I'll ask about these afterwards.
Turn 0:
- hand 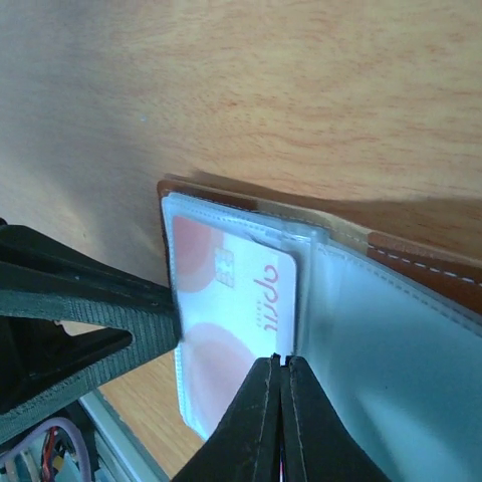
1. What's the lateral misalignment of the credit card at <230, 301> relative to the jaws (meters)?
left by 0.015 m
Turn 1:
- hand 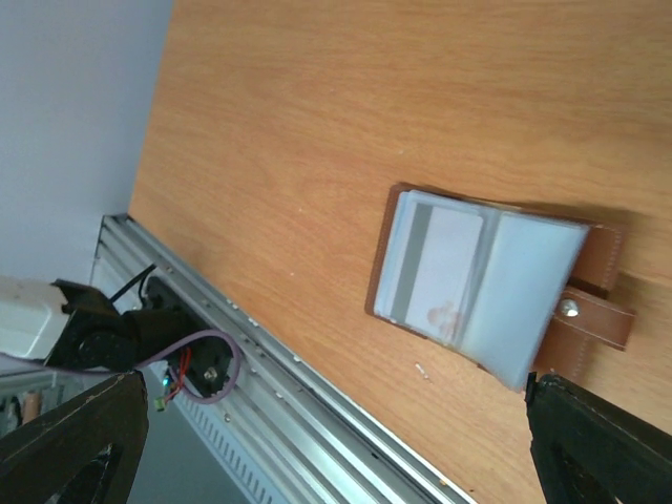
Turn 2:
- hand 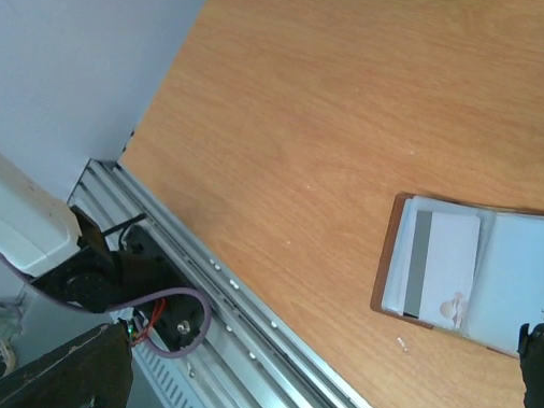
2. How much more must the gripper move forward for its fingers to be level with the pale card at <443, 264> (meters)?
about 0.202 m
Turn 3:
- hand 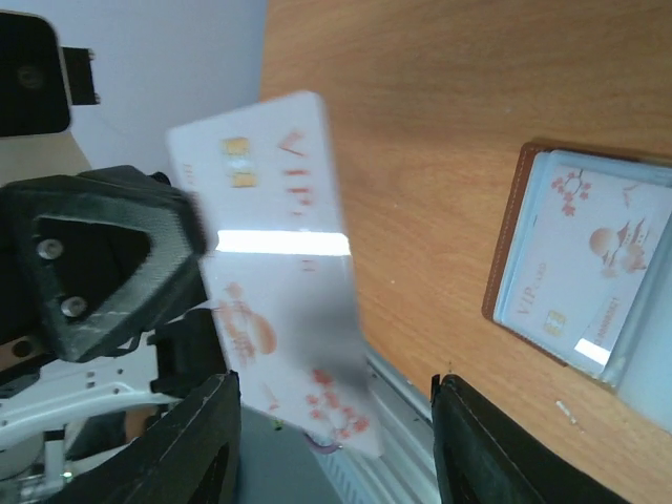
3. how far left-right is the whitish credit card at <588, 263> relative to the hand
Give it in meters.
right by 0.113 m
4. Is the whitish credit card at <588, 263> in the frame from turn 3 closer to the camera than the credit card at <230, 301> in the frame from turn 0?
nope
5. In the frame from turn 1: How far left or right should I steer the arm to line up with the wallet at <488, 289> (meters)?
right by 0.095 m
